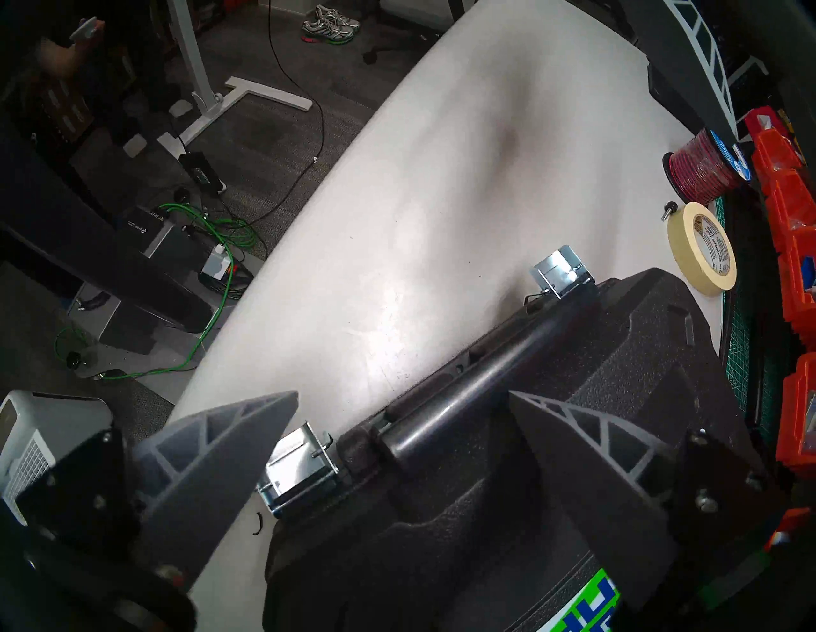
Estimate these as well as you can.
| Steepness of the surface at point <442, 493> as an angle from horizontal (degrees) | 26° |
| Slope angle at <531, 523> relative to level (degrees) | 1° |
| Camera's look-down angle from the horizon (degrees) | 71° |
